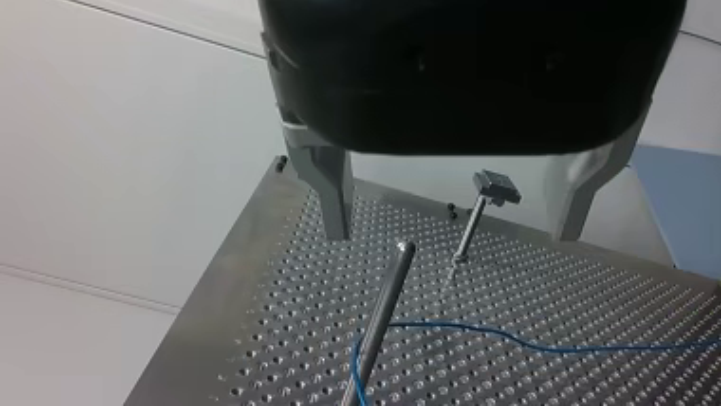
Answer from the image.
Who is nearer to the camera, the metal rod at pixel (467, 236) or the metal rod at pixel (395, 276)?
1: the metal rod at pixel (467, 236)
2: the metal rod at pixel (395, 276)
2: the metal rod at pixel (395, 276)
